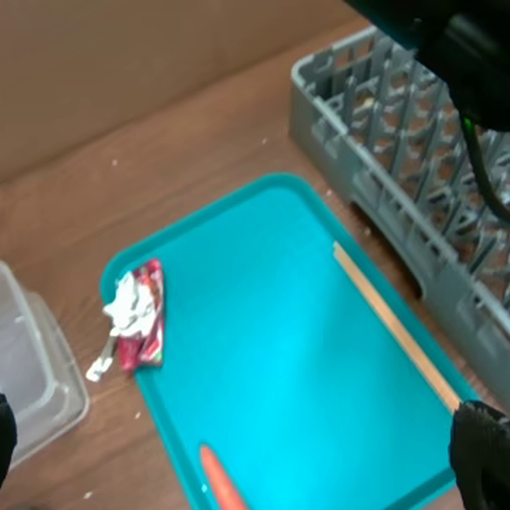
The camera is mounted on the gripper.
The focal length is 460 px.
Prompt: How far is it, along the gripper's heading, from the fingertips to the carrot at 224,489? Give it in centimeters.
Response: 23.4 centimeters

